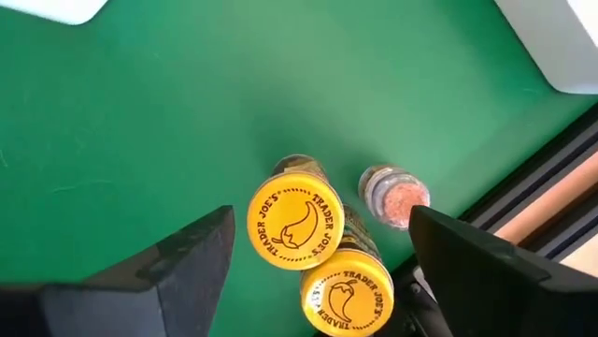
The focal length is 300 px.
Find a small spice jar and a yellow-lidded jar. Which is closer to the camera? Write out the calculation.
Small spice jar: at (393, 191), depth ≈ 19.9 cm
Yellow-lidded jar: at (295, 214), depth ≈ 13.7 cm
Comparison: 13.7 < 19.9
Closer: yellow-lidded jar
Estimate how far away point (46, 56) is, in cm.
25.8
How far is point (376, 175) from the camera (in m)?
0.221
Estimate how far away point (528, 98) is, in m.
0.245
